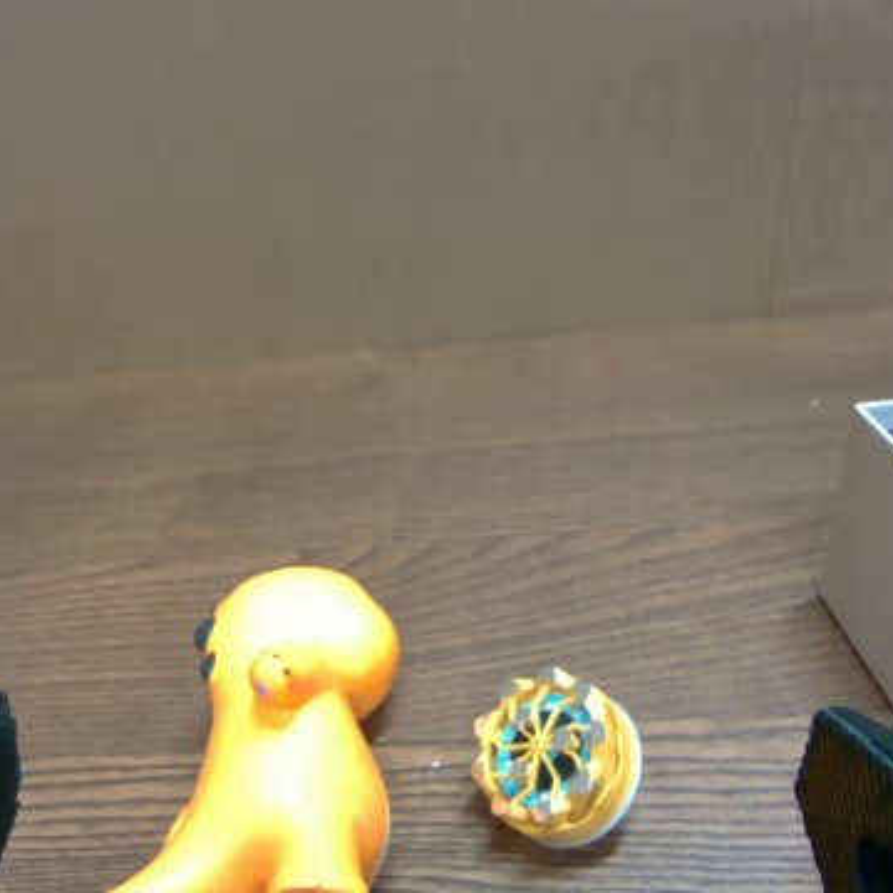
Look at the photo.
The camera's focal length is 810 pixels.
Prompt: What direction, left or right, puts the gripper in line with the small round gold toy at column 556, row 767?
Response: right

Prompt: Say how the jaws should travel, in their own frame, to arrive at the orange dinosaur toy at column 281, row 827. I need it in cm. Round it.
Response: left 3, then down 10, then forward 7

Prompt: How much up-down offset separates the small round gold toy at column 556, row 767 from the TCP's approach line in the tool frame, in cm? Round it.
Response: down 12

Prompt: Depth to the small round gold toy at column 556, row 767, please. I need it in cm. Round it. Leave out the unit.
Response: 25

